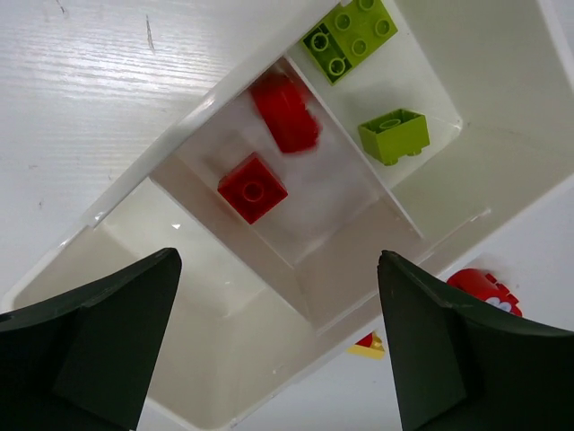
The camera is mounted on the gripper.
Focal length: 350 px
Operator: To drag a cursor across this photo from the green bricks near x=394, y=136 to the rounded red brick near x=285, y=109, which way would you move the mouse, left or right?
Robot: left
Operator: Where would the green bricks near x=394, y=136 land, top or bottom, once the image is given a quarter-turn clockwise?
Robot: bottom
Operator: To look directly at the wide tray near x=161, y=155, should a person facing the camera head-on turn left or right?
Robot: right
